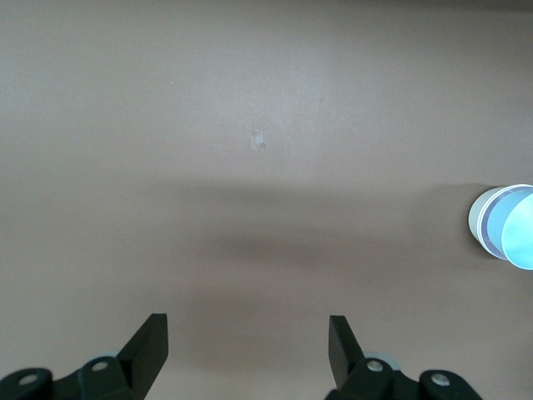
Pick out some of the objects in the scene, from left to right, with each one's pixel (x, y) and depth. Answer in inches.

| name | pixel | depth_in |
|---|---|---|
| clear plastic square | [257, 137] | 20.2 |
| blue and white cup | [500, 219] | 17.7 |

